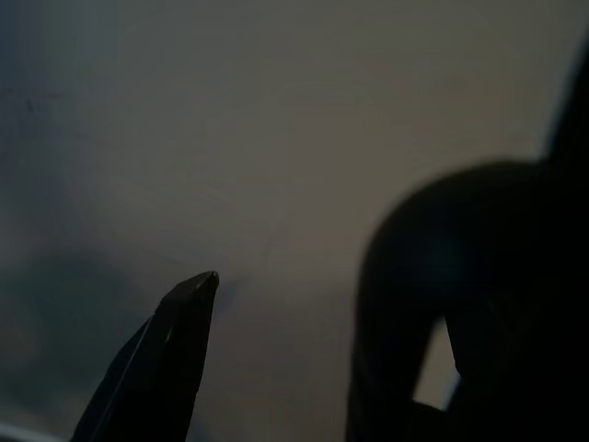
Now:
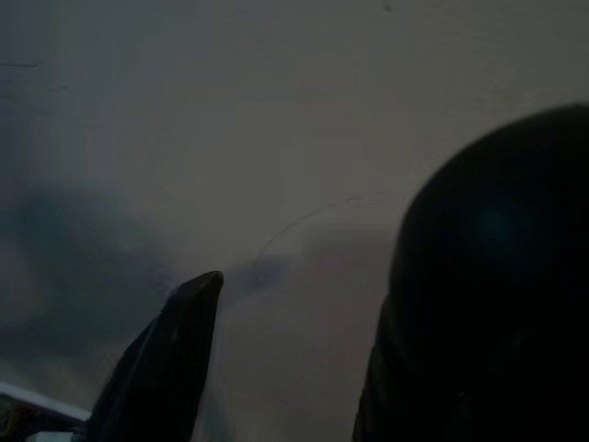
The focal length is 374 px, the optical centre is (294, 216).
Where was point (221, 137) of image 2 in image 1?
[213, 176]
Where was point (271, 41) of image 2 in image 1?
[251, 95]
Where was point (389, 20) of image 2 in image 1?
[345, 73]
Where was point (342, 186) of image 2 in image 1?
[321, 209]
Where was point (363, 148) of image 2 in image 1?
[335, 176]
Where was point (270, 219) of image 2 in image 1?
[261, 244]
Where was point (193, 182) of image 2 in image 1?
[191, 217]
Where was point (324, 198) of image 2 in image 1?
[307, 221]
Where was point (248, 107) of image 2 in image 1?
[235, 148]
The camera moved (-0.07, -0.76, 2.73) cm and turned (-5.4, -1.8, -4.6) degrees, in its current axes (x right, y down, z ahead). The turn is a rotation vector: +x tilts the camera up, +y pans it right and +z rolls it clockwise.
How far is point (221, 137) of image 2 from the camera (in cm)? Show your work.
In image 1: (213, 176)
Lens distortion: small
With the camera's turn undone = (213, 176) rotated by (5.4, 1.8, 4.6) degrees = (229, 134)
Shift in x = 229 - 221 = 8 px, too small to triangulate
Estimated depth: about 18.7 cm
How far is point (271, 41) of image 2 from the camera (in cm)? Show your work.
In image 1: (251, 95)
Lens distortion: small
With the camera's turn undone = (251, 95) rotated by (5.4, 1.8, 4.6) degrees = (273, 52)
Shift in y = 52 - 41 = 11 px
Pixels from centre = 52 - 216 = -164 px
Depth = (focal length * move down - pixels from centre * move ahead) / shift = (374 * (-0.76) - (-164) * 2.73) / 11 = (-284.24 - (-447.72)) / 11 = 163.48 / 11 = 14.9 cm
